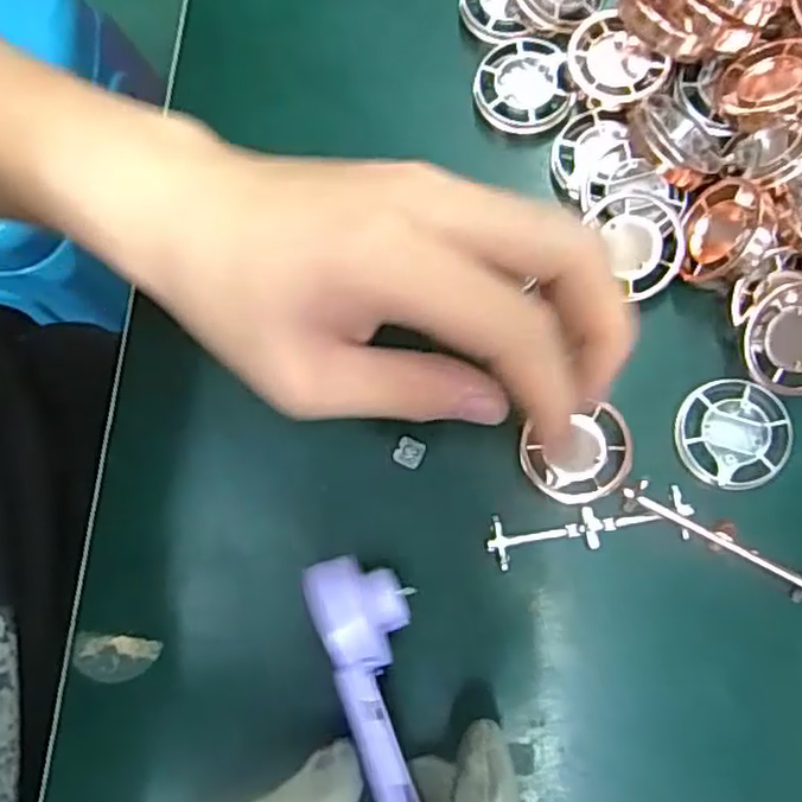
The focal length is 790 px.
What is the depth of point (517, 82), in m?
0.309
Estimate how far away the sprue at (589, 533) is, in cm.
27.7
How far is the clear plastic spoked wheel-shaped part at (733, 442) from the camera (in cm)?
28.0
